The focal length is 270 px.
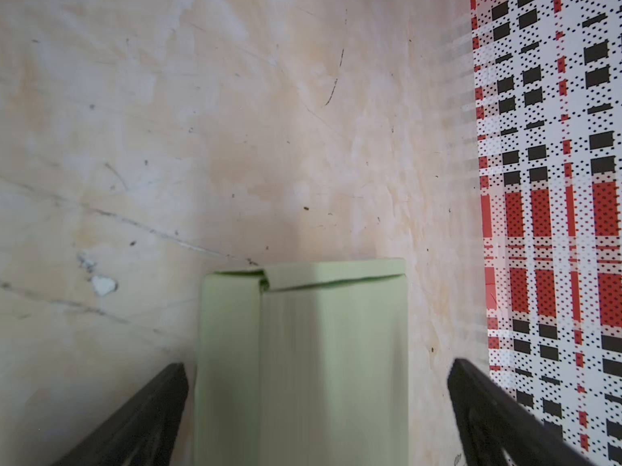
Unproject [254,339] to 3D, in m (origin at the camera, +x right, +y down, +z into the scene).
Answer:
(-0.018, 0.032, 0.089)

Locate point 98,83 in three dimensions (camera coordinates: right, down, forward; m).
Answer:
(-0.073, -0.048, 0.093)

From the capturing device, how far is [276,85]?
14.6 centimetres

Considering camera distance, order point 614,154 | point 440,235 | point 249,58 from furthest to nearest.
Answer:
1. point 614,154
2. point 440,235
3. point 249,58

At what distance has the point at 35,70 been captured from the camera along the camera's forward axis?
0.083 meters

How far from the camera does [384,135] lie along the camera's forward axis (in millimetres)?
223

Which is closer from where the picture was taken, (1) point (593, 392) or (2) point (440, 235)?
(2) point (440, 235)

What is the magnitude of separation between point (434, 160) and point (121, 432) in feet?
1.019

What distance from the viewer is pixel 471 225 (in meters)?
0.371

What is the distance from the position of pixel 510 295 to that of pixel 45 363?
551mm

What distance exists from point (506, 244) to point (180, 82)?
51.0 centimetres

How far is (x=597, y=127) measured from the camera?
0.357 metres

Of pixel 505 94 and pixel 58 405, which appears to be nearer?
pixel 58 405

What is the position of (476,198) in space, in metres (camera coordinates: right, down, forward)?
(0.242, -0.048, 0.394)

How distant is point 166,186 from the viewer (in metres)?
0.108

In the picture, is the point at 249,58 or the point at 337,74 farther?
the point at 337,74

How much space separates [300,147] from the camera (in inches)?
6.20

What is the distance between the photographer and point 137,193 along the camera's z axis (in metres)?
0.101

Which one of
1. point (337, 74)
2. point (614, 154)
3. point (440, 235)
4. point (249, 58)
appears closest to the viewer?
point (249, 58)

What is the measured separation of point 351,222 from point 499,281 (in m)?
0.403

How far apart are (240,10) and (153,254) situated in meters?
0.116

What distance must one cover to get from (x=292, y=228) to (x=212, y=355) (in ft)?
0.230

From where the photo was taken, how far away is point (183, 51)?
113mm
